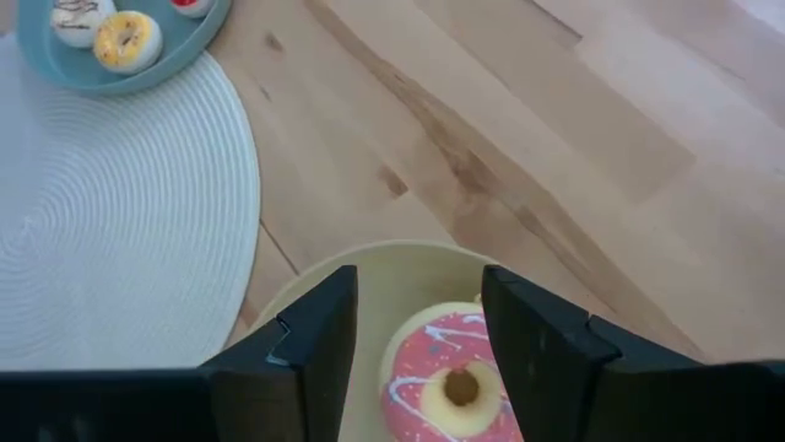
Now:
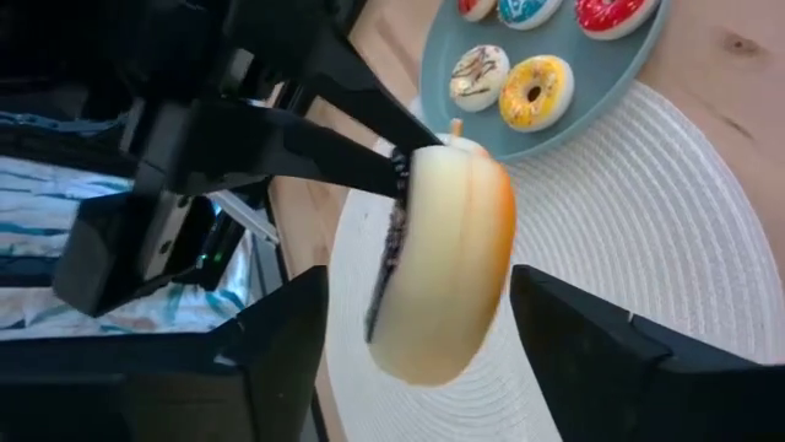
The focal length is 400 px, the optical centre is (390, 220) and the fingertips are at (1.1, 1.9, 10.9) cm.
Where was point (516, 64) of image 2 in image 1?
[116, 12]
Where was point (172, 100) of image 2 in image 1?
out of view
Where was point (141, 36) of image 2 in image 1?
out of view
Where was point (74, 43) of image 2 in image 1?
out of view
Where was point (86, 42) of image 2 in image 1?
out of view
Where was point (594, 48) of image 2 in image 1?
[179, 20]
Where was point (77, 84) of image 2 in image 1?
out of view
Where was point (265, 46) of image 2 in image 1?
out of view
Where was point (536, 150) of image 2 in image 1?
[122, 88]
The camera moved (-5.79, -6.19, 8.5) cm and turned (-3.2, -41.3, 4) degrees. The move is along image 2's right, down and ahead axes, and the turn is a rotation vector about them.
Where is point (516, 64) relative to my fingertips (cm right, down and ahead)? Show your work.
Match in image 1: (116, 12)
Lens distortion: small
Corrected for the turn = (116, 12) rotated by (3.2, 41.3, -4) degrees = (424, 31)
Parallax in x = 424 − 516 = -92 px
Pixels from centre = 424 − 390 = 34 px
Depth = (focal length × move right − pixels from centre × move ahead) / parallax = (400 × (-5.79) − 34 × 8.5) / (-92) = (-2316 − 289) / (-92) = -2605 / (-92) = 28.3 cm
Right of the camera = (x − centre x) × depth / focal length = (516 − 390) × 28.3 / 400 = 8.9 cm
Down from the camera = (y − centre y) × depth / focal length = (64 − 220) × 28.3 / 400 = -11.0 cm
Offset = (right, down, depth) − fingertips = (8.9, -11.0, 28.3) − (1.1, 1.9, 10.9) = (7.8, -12.9, 17.4) cm
Would closing now pinch that exact spot? no
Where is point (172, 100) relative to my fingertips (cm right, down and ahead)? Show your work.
Match in image 1: out of view, so can't triangulate
Depth ≈ 11.3 cm
Right of the camera = (x − centre x) × depth / focal length = (172 − 390) × 11.3 / 400 = -6.2 cm
Down from the camera = (y − centre y) × depth / focal length = (100 − 220) × 11.3 / 400 = -3.4 cm
Offset = (right, down, depth) − fingertips = (-6.2, -3.4, 11.3) − (1.1, 1.9, 10.9) = (-7.3, -5.3, 0.4) cm
Would closing now pinch that exact spot? no
